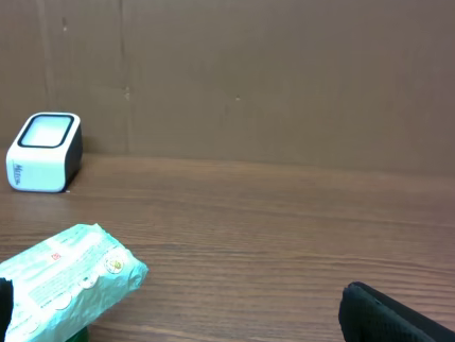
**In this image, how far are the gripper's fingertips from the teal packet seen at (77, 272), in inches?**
5.1

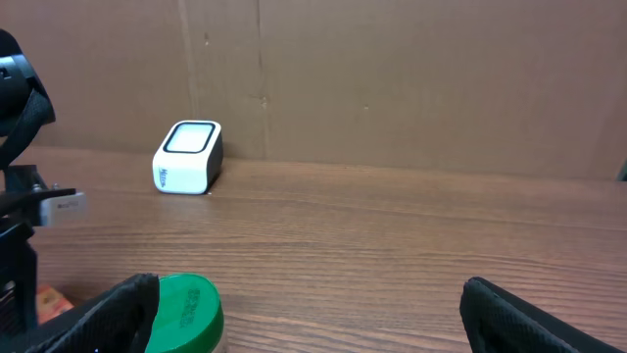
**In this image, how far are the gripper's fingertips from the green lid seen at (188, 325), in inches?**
4.6

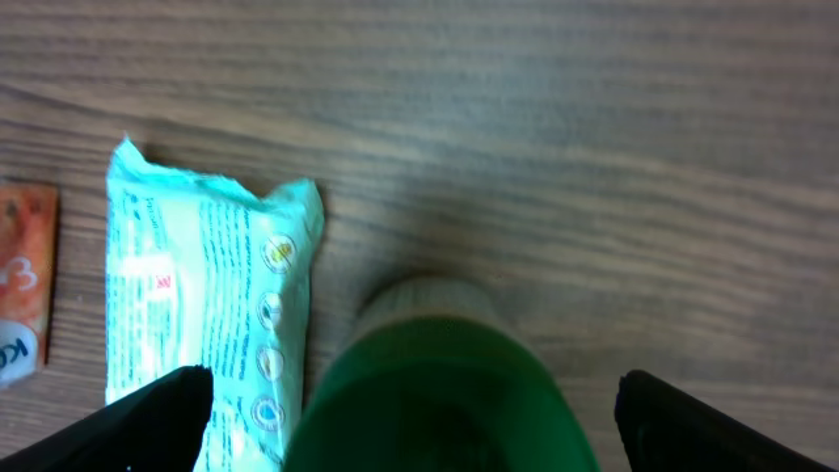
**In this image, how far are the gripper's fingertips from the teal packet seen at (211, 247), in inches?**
3.4

